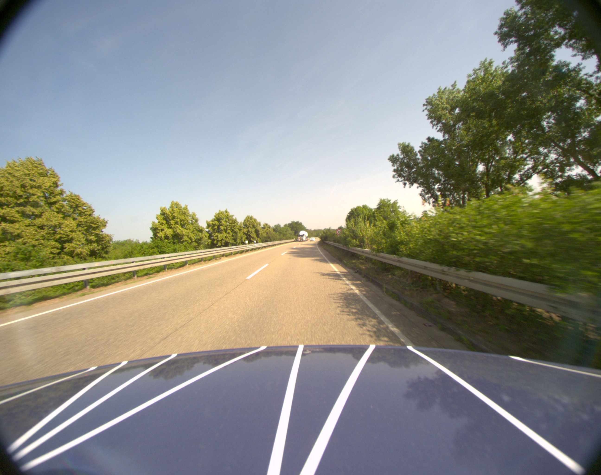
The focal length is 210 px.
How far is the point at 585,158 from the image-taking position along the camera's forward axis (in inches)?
668

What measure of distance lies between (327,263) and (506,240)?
10.2 m

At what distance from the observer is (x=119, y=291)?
7320mm

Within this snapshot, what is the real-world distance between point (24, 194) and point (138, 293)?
16.0 metres

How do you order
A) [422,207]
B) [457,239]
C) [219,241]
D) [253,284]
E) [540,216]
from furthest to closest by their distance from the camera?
[219,241]
[253,284]
[422,207]
[457,239]
[540,216]

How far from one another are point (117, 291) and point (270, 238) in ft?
141

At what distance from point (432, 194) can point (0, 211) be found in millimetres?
46213

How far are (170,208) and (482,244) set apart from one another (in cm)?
3460

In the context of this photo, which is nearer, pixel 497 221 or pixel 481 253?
pixel 481 253

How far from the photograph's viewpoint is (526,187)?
2772cm

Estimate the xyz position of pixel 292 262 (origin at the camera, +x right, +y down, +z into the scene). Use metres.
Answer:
(-0.60, 1.50, 13.91)

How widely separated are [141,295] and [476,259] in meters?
8.60

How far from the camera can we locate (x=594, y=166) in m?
17.3

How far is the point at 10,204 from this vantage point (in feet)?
45.6

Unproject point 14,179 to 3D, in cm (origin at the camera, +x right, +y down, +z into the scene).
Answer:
(-1985, -414, 1458)

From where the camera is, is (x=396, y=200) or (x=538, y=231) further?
(x=396, y=200)

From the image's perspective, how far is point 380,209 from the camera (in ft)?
178

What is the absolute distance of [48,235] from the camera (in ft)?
47.8

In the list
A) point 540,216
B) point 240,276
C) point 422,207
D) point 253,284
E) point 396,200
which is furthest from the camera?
point 396,200

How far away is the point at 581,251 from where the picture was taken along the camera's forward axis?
2288 mm

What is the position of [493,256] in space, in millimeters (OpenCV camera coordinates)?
(2625, 231, 2884)

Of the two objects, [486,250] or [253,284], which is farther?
[253,284]

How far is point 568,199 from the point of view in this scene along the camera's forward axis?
109 inches
